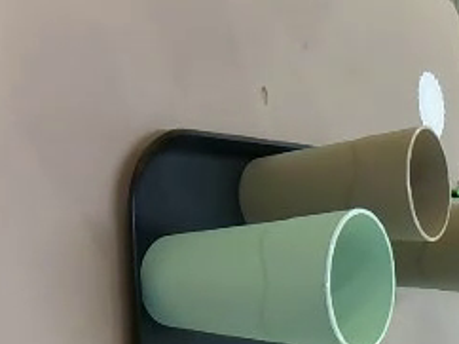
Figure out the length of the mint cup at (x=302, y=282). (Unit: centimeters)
Maybe 16.9 centimeters.
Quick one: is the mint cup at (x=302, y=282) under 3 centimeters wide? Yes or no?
No.
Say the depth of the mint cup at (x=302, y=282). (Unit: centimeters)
Looks like 37.9 centimeters.
